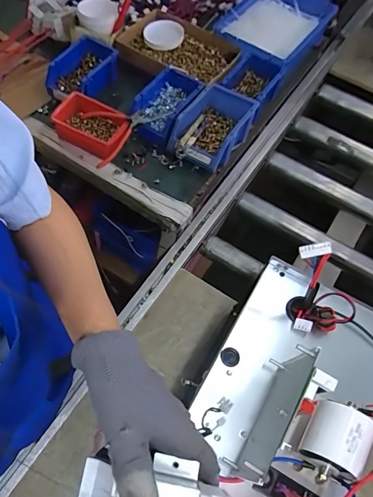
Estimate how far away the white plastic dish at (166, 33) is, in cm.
90.5
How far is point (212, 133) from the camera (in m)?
0.752
